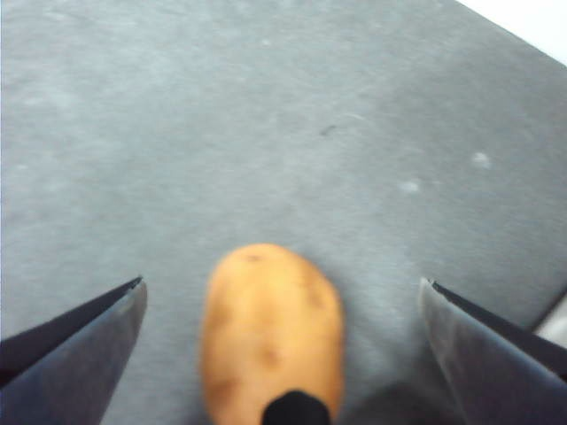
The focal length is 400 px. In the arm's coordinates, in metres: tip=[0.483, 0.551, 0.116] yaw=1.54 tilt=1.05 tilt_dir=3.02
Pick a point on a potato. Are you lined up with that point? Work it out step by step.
Potato: at (270, 332)
Where the gripper would land if lowered straight down: (277, 322)
Error right in the image: about -0.002 m
Error up in the image: about -0.003 m
Image right, in the arm's axes = (cos(yaw), sin(yaw)) = (cos(1.54), sin(1.54)) = (0.031, 1.000)
Image up, in the arm's axes = (-sin(yaw), cos(yaw)) = (-1.000, 0.031)
Move = error right * image right + error up * image up = -0.002 * (0.031, 1.000) + (-0.003) * (-1.000, 0.031) = (0.003, -0.002) m
Target = tip + move = (0.483, 0.551) + (0.003, -0.002) = (0.486, 0.549) m
Length of the move = sqrt(0.003^2 + (-0.002)^2) = 0.004 m
Lined up (within 0.02 m)? 0.004 < 0.02, so yes
